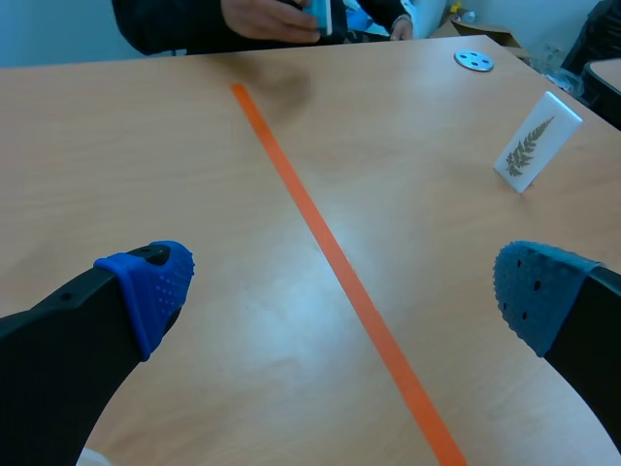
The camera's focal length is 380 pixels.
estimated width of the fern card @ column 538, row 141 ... 5.4 cm
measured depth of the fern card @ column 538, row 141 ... 45.8 cm
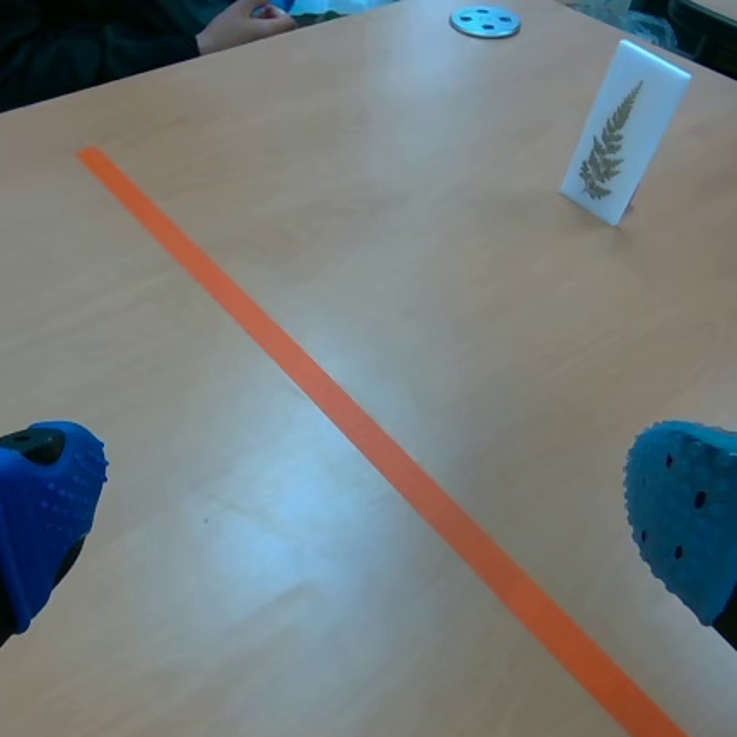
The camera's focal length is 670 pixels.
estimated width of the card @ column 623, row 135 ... 5.5 cm
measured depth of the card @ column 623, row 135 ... 46.9 cm
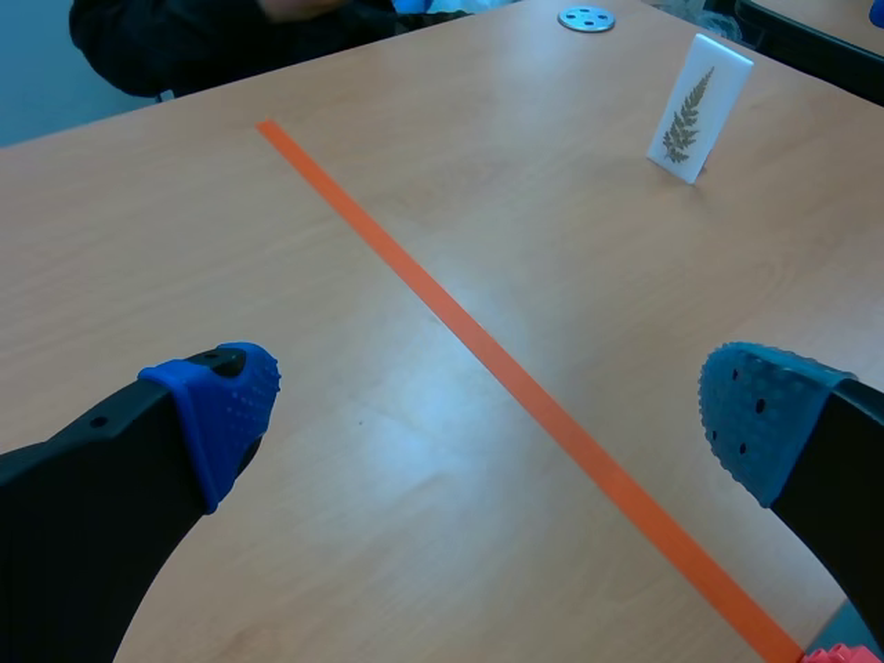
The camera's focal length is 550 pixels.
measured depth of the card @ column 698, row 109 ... 46.8 cm
